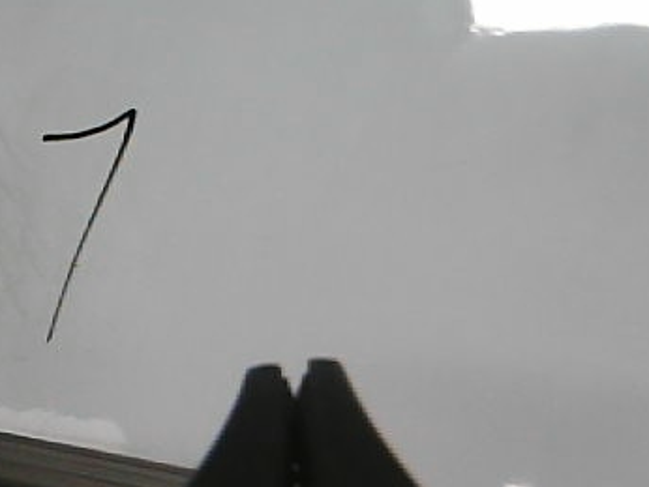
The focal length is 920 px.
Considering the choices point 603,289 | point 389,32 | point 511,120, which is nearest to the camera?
point 603,289

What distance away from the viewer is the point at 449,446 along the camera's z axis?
314 mm

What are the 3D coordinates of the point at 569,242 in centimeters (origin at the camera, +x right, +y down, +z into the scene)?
(8.3, -0.1, 31.7)

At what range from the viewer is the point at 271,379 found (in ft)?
0.365

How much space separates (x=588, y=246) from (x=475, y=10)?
10.0 centimetres

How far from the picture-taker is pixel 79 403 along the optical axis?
1.177ft

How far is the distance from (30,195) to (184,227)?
7.6 centimetres

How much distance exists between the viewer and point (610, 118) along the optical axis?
323 mm

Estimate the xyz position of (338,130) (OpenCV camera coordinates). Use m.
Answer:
(0.005, -0.044, 0.353)

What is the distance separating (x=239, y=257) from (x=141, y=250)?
4.3cm

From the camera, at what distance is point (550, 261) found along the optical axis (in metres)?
0.318

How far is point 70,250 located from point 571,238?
0.198 meters

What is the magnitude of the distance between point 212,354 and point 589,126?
0.525ft

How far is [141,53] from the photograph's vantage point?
389mm

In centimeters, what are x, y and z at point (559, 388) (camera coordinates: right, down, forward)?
(7.7, 4.7, 30.7)

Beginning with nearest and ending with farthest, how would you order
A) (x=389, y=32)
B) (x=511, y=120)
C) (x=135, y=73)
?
(x=511, y=120) → (x=389, y=32) → (x=135, y=73)

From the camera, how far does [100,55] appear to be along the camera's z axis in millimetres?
395

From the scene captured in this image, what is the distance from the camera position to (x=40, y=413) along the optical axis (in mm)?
363

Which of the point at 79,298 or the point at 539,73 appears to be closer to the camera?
the point at 539,73

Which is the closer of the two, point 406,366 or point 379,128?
point 406,366

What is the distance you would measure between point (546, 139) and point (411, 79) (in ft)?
0.184

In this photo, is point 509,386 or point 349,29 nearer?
point 509,386

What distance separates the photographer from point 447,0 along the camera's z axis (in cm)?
35.1
